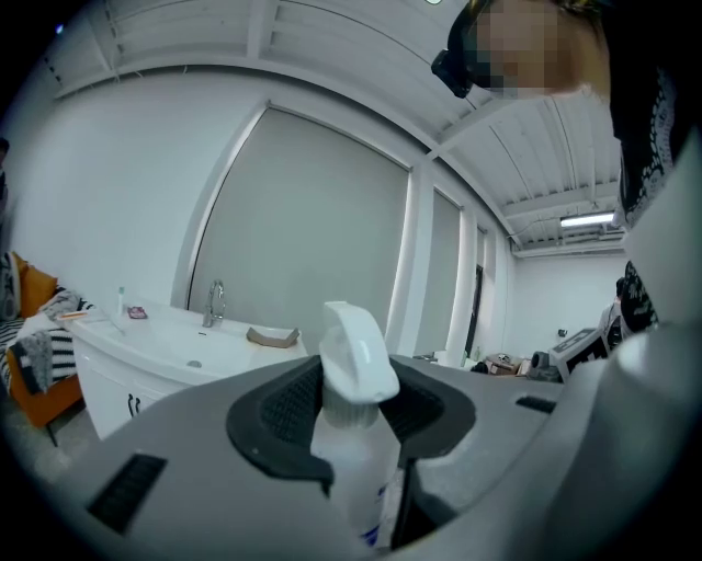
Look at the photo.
Along the camera's viewing axis, the point at <410, 218> is 1.53 m out.
In this image, the depth of the point at <397, 315> is roughly 1.43 m.
The distance from the camera to the point at <199, 320> comes out to 0.68 m.
